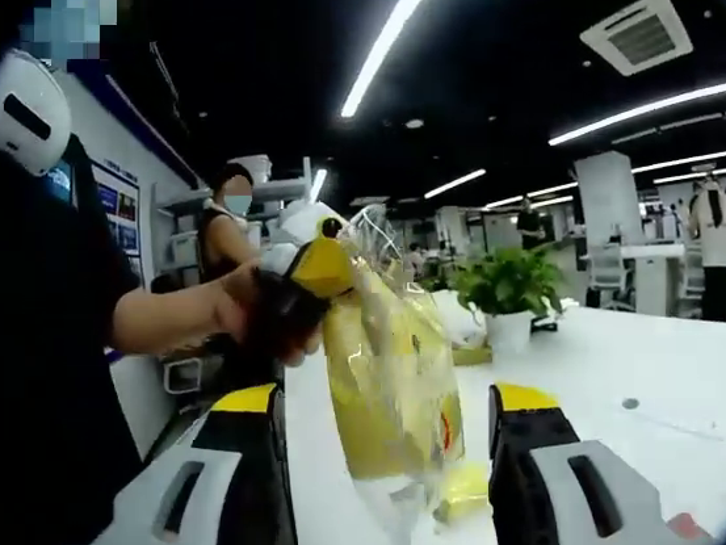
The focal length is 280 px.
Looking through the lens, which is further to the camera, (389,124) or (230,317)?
(389,124)

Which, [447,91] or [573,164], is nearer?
[447,91]

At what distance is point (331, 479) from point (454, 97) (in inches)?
133.45

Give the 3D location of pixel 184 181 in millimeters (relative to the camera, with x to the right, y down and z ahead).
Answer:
(-2180, -1069, 2725)

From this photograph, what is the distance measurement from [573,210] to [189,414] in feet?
20.273

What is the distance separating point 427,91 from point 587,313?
272.5cm

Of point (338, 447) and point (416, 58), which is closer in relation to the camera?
point (338, 447)

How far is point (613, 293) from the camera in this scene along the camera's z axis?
220.6cm

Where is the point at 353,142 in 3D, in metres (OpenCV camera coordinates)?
(-0.151, -1.803, 3.565)

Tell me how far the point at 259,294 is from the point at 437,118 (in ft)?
11.856

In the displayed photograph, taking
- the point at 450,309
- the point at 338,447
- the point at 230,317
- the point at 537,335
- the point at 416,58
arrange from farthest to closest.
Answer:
the point at 416,58, the point at 450,309, the point at 537,335, the point at 338,447, the point at 230,317

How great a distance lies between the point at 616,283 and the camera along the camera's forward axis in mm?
2104

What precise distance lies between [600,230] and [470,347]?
4.881 m

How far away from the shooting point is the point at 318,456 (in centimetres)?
42.2

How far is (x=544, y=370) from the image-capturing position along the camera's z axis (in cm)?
55.1

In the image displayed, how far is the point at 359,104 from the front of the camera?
7.932 ft

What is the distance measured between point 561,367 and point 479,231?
15.925ft

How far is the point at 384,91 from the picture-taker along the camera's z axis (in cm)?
250.6

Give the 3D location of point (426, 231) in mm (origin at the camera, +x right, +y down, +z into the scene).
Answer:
(1259, -819, 5432)

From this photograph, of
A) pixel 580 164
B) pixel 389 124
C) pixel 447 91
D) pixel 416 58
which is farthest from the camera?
pixel 580 164

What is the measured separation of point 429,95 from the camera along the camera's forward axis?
2.568 meters

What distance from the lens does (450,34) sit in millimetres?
1613

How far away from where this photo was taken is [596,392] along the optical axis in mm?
382
